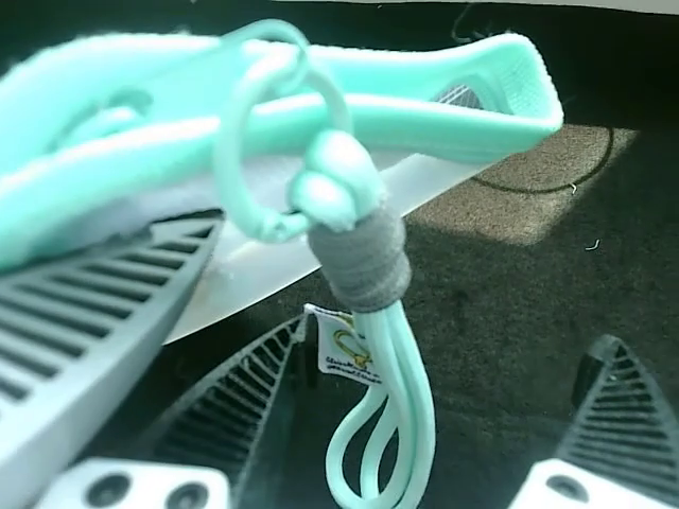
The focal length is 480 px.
**Is the distance from the camera to the surface at (606,189) greater than the distance to the surface at (261,423)? (yes/no)**
Yes

**How far away does the surface at (118,471) sit from the point where this was shot?**
7.1 cm

**The surface at (621,162) is how far from the camera?**
28.9 cm

**depth check: the surface at (658,336) vs the surface at (242,456), which is farther**
The surface at (658,336)

**What distance is there between the surface at (118,471) and the surface at (621,162)?**
30.9 cm

**please estimate depth for the surface at (669,367)**
22.4 cm

